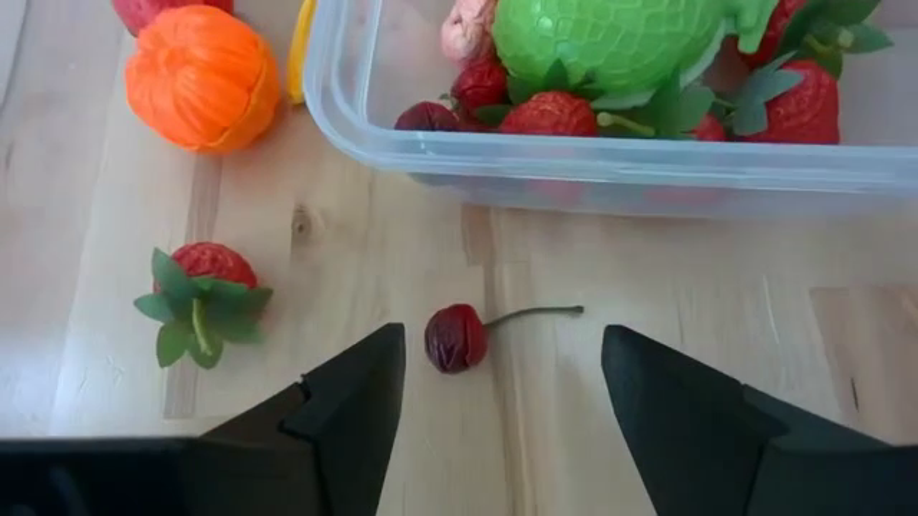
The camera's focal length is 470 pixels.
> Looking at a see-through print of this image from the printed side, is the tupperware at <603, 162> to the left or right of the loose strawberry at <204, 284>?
right
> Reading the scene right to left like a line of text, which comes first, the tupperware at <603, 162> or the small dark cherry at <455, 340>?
the tupperware
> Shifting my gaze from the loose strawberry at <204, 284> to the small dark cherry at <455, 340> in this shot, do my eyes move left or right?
right
